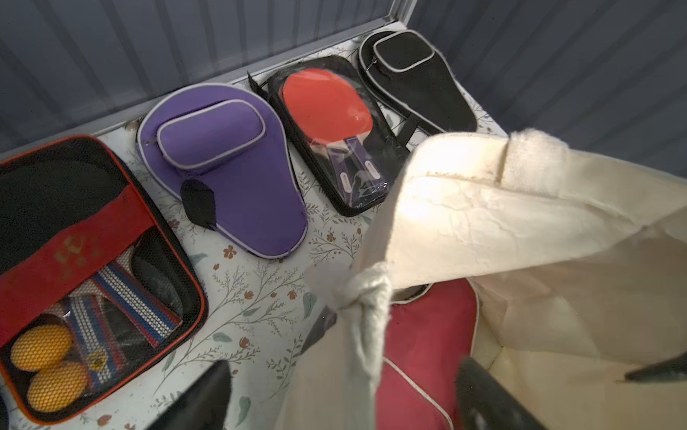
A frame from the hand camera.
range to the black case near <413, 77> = 0.526 m
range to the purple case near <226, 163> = 0.378 m
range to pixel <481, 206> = 0.164 m
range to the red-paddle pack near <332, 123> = 0.437 m
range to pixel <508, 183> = 0.158 m
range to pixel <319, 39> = 0.559 m
